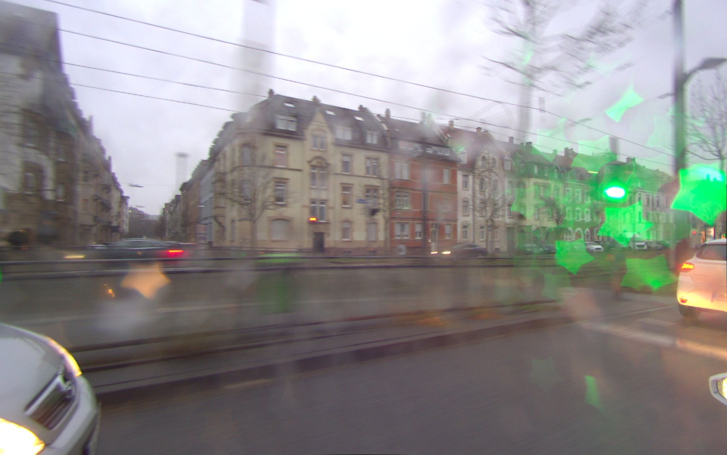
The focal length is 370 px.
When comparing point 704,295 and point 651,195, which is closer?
point 704,295

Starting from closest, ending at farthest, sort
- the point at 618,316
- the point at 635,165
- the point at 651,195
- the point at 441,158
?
the point at 618,316, the point at 635,165, the point at 441,158, the point at 651,195

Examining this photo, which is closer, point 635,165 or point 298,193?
point 635,165

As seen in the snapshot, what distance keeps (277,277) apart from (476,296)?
346 cm

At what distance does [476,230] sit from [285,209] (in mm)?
27377

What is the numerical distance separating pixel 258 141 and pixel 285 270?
164 cm

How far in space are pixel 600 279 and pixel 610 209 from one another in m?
4.09

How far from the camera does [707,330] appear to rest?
5877 millimetres

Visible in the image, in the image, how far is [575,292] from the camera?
968 cm

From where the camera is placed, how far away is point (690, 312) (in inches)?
240

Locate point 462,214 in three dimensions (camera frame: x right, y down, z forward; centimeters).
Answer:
(1302, -214, 5065)

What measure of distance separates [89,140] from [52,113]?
50374mm

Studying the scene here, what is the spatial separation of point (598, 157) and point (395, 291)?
6973 millimetres

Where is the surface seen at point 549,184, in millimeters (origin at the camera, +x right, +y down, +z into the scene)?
(29721, -7189, 60464)

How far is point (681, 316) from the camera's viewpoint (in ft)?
20.7

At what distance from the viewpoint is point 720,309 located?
19.1ft

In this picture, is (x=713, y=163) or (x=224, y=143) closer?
(x=713, y=163)

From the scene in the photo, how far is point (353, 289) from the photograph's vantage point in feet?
17.4

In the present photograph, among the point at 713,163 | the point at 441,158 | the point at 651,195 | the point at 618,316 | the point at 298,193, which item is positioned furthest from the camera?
the point at 651,195

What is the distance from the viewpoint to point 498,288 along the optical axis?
644 cm

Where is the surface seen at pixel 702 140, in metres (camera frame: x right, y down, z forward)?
(13.07, -3.36, 14.50)

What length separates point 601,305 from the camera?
25.1 feet

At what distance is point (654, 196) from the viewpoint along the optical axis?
3137 inches
